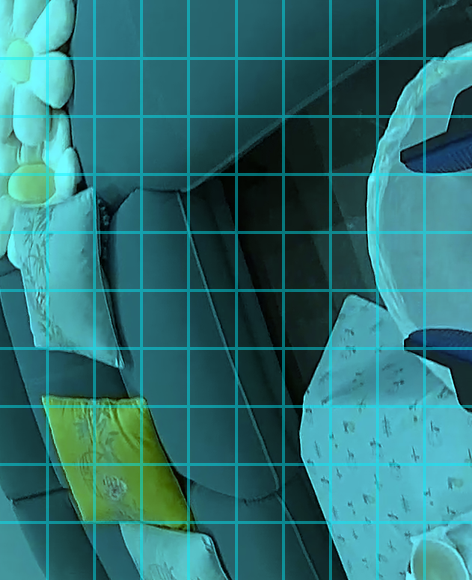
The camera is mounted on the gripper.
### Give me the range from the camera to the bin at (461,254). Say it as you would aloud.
Thirty-eight centimetres

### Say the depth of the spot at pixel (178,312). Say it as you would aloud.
Ninety-three centimetres

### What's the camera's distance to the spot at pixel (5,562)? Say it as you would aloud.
One hundred twenty-nine centimetres

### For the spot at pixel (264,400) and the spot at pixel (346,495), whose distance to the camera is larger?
The spot at pixel (264,400)

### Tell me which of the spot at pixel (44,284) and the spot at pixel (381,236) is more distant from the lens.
The spot at pixel (44,284)

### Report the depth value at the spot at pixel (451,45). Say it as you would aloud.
Sixty-six centimetres

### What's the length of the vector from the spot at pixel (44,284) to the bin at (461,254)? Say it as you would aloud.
Ninety-nine centimetres

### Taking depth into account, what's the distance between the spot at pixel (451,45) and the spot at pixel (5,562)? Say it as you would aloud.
One hundred ninety-five centimetres

